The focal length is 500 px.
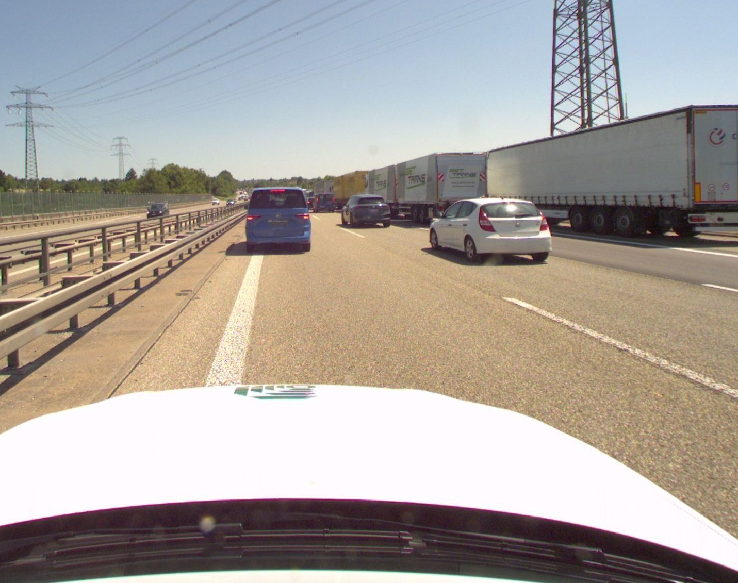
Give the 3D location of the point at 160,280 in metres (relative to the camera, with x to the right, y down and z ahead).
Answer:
(-3.78, -0.13, 8.64)

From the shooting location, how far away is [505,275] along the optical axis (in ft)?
34.4

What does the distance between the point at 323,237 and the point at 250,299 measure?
1228cm

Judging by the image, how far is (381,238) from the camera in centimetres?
1898

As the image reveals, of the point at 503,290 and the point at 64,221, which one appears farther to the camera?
the point at 64,221

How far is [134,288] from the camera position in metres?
7.74

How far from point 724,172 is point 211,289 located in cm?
1475

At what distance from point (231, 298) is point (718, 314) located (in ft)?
20.8

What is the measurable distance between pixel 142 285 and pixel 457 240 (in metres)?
8.01

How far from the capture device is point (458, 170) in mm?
25635

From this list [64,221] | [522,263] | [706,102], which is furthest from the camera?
[64,221]

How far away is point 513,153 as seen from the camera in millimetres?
26110

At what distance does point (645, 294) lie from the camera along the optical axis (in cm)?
862

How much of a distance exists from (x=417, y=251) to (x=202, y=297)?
817 cm

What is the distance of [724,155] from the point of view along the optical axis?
15660 millimetres

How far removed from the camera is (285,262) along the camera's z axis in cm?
1203

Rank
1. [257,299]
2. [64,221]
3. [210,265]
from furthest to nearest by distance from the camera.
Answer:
[64,221]
[210,265]
[257,299]

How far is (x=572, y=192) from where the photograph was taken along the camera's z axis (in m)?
21.8

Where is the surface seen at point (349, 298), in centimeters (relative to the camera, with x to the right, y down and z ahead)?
(-35, 9, 786)

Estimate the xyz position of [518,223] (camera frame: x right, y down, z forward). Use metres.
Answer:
(3.16, -1.52, 11.84)

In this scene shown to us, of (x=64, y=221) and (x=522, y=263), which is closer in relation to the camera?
(x=522, y=263)

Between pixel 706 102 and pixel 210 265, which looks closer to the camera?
pixel 210 265

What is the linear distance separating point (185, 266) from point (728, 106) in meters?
15.2
